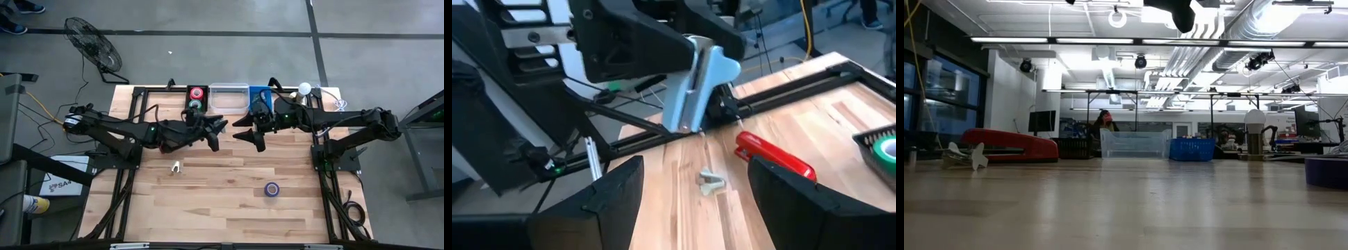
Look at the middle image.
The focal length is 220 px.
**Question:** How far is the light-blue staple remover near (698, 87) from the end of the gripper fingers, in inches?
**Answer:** 1.7

